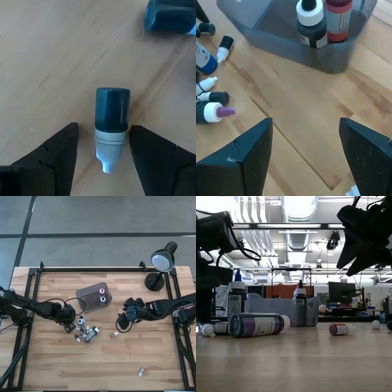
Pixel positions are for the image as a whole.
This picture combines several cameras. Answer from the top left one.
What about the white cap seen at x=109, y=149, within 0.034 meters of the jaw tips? yes
